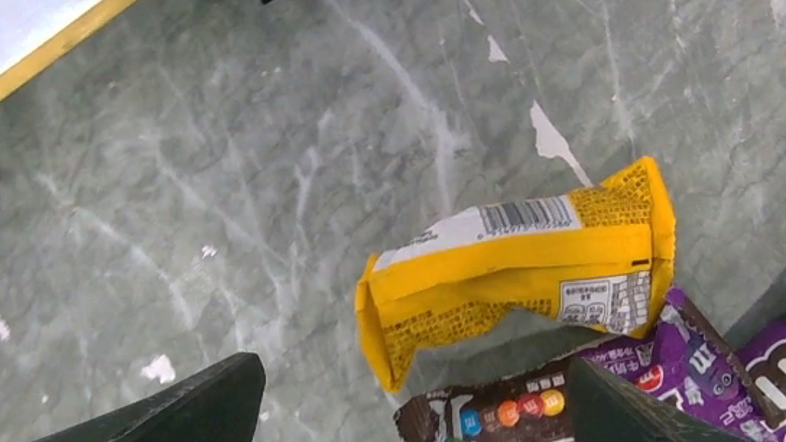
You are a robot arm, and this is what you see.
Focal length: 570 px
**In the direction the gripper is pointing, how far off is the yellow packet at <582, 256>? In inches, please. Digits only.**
1.8

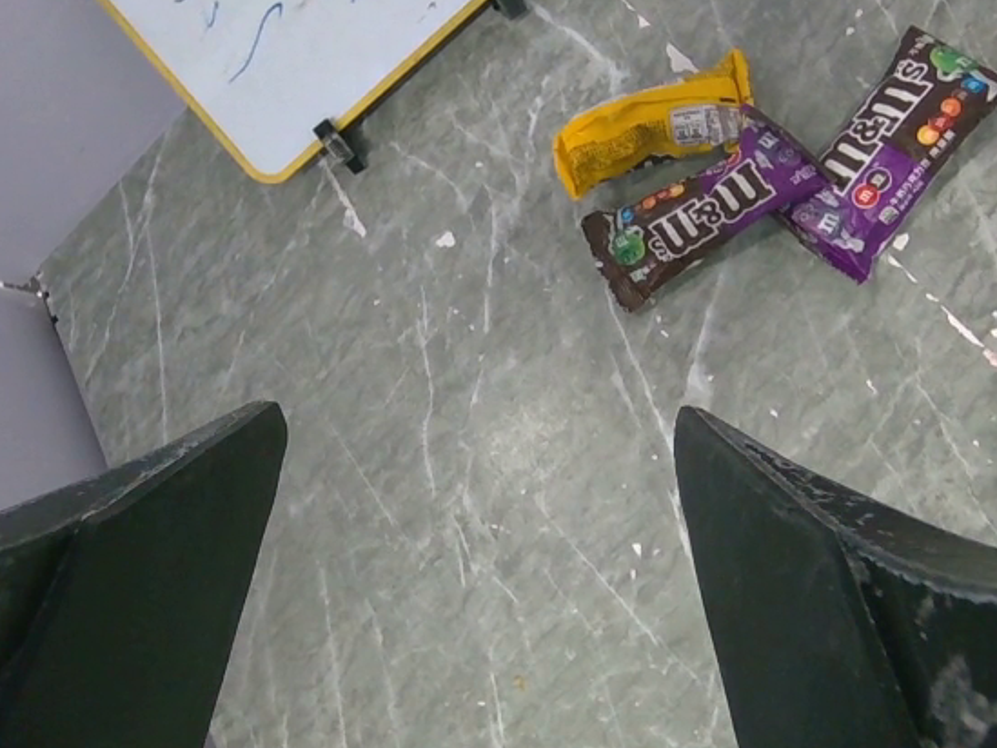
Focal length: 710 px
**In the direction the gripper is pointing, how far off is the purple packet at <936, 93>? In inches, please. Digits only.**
8.7

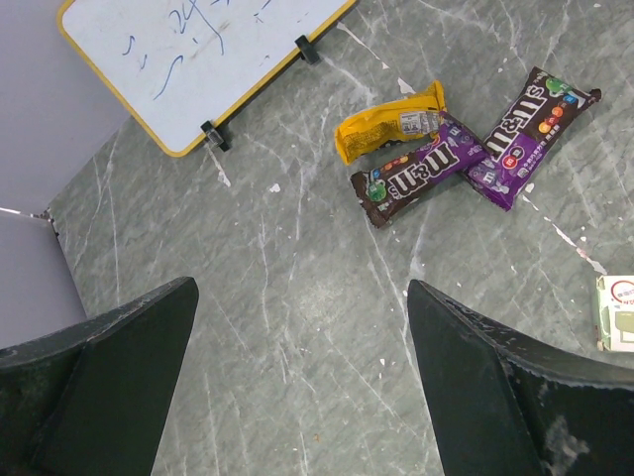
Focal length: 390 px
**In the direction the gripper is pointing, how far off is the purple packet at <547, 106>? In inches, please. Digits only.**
8.4

